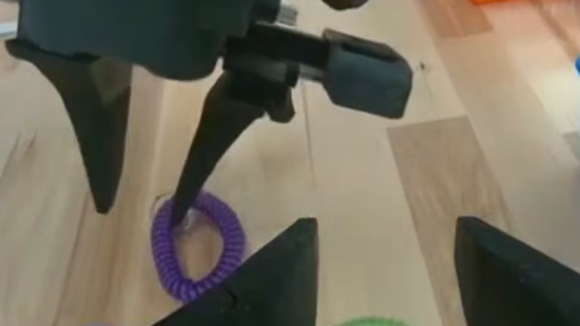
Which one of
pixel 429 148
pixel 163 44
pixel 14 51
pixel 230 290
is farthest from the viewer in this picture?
pixel 429 148

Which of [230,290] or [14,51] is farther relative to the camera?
[14,51]

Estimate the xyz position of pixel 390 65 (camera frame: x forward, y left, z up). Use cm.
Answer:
(17.9, -3.6, 3.5)

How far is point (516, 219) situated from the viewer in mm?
227

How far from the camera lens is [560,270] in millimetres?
75

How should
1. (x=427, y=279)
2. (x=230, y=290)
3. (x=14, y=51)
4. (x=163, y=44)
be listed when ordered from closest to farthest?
(x=230, y=290), (x=163, y=44), (x=14, y=51), (x=427, y=279)

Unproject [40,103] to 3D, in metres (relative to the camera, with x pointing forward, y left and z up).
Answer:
(0.347, 0.160, 0.039)

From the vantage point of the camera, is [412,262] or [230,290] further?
[412,262]

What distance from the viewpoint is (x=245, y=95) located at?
19.0cm

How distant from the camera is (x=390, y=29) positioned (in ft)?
1.13

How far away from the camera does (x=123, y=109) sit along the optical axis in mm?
224

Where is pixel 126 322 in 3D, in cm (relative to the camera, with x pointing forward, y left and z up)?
(22.8, 6.9, -6.8)

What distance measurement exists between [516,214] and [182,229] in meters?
0.16

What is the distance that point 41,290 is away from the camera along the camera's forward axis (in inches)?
9.72

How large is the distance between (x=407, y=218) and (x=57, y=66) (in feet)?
0.52

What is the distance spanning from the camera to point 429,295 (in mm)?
211

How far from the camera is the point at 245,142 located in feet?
0.96

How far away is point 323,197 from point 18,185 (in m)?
0.17

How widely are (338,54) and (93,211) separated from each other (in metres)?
0.16

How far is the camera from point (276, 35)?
18.8cm

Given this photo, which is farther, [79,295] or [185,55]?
[79,295]

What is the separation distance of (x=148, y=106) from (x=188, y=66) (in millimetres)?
198

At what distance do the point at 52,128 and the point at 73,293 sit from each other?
126 millimetres
